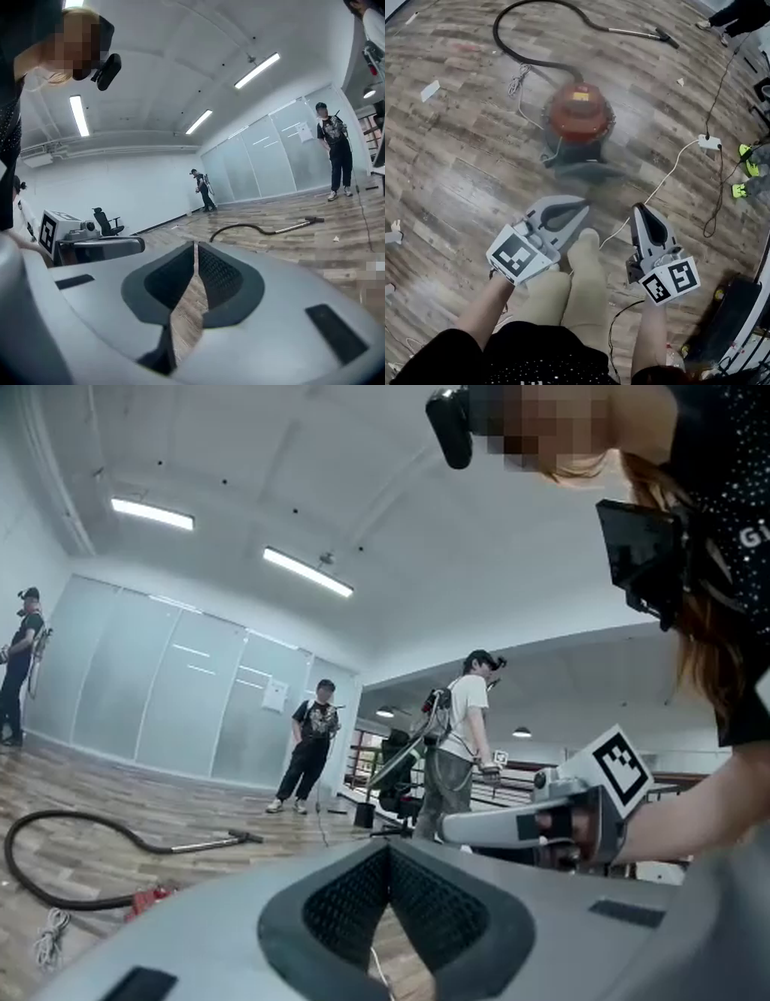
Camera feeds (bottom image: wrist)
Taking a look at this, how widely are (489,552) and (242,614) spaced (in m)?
3.877

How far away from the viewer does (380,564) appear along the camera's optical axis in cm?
354.5

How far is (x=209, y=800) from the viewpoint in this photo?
2.014 meters

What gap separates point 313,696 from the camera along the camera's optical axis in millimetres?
3906

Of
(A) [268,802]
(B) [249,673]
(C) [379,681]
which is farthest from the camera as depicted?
(C) [379,681]

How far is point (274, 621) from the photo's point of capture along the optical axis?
12.002ft

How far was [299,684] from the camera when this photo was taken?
3.791m

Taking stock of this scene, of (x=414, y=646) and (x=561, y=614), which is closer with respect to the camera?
(x=561, y=614)

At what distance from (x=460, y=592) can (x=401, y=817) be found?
310.2 centimetres

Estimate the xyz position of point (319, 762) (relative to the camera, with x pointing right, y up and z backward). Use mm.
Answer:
(-816, -855, -2656)

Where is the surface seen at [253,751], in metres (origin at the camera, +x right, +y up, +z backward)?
(-2.070, -0.864, -3.191)

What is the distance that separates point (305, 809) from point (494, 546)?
4314 millimetres

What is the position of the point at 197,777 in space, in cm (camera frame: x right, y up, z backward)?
(-276.2, -116.1, -262.6)

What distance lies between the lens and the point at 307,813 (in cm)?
248.3

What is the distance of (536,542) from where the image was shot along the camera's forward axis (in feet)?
7.621

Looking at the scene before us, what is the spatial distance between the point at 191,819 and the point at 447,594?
417.2cm

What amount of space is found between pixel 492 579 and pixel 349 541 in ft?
7.038

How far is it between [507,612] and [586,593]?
2.890 ft

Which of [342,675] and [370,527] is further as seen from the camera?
[342,675]

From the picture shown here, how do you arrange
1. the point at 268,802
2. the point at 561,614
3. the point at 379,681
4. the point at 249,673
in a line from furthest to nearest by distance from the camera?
the point at 379,681 → the point at 249,673 → the point at 268,802 → the point at 561,614

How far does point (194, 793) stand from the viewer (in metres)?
2.037

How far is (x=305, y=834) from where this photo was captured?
71.32 inches

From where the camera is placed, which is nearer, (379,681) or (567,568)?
(567,568)
